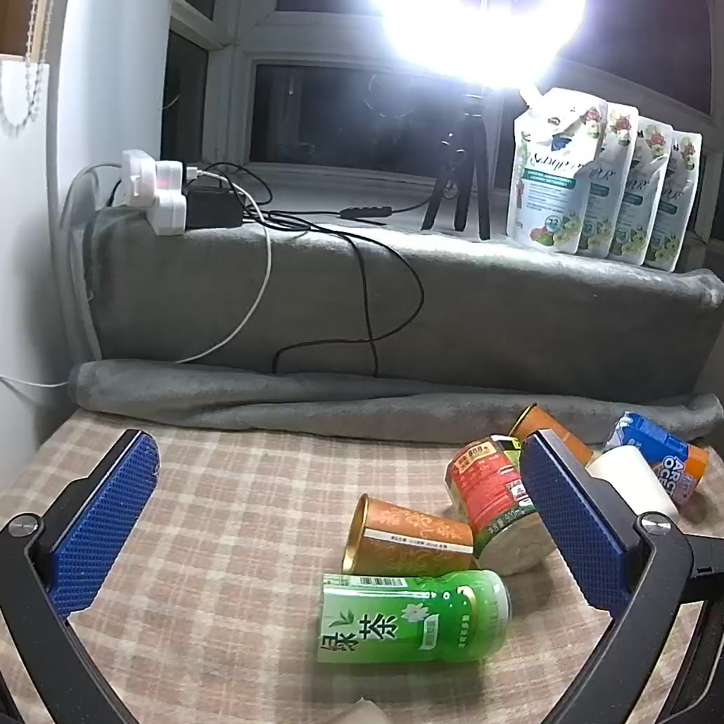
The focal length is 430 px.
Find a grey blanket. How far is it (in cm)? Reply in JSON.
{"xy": [166, 393], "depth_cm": 41.3}
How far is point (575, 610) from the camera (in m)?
0.238
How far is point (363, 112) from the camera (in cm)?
108.2
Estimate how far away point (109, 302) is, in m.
0.441
